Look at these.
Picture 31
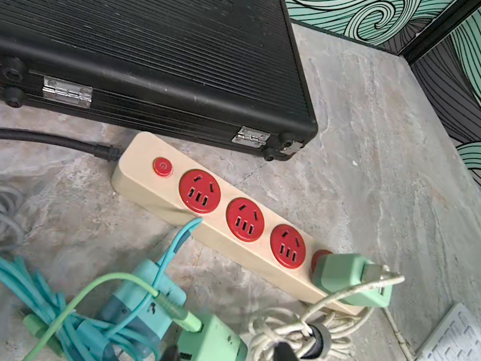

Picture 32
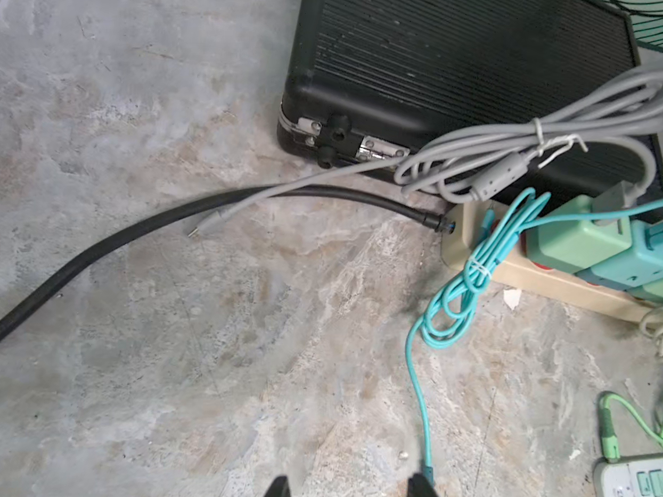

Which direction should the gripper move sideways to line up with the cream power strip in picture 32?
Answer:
right
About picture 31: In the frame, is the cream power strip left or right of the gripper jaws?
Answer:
left
